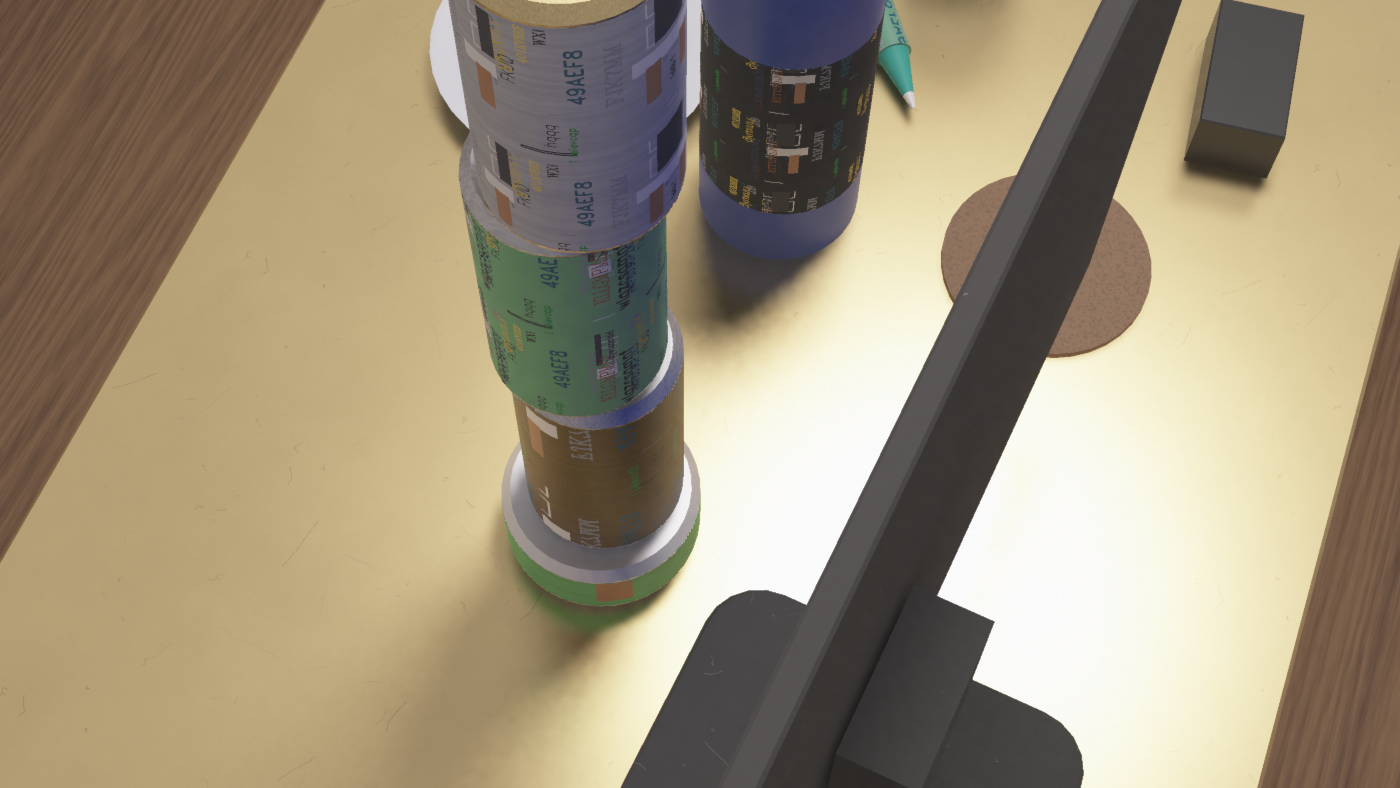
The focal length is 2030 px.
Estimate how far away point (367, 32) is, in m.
1.01
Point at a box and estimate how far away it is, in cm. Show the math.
Position in the image: (1244, 88)
Endpoints: (1198, 79), (1291, 97)
Apparent span = √((1291 - 1198)² + (97 - 79)²) = 95 px
Real span ≈ 4.4 cm
Depth = focal length · real span / apparent span = 2030 · 4.4 / 95 = 94.0 cm
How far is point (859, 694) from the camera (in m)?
0.57
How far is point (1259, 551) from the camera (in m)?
0.89
